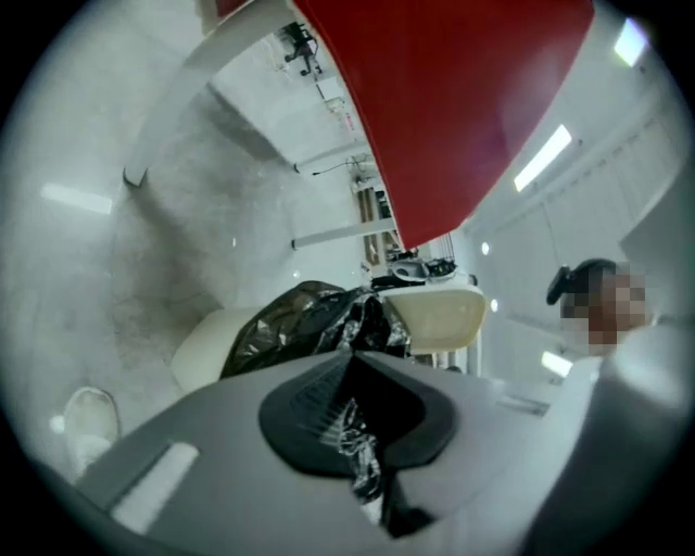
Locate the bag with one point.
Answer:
(303,320)

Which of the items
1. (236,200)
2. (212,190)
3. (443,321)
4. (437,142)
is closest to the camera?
(437,142)

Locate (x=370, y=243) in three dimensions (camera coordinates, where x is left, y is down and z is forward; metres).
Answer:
(-0.411, -0.542, 3.027)

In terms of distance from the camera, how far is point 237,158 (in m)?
0.486

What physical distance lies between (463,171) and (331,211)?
1.305 metres

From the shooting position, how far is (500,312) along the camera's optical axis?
106.29 inches

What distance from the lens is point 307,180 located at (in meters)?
1.047

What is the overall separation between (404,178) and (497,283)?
3.952 m

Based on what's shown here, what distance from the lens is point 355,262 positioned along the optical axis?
211.4 cm

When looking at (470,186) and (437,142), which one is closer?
(437,142)

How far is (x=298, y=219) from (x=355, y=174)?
2419mm

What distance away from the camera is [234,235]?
489mm

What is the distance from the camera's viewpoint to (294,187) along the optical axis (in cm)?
87.5

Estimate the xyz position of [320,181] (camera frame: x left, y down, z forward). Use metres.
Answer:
(0.237, -0.770, 1.276)

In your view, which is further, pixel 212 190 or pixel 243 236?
pixel 243 236

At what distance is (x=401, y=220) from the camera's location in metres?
0.494

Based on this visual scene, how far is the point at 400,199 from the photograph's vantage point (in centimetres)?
37.3

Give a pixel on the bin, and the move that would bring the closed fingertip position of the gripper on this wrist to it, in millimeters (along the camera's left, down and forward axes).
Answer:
(440, 314), offset (-154, 21, 153)

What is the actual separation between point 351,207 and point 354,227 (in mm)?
1733
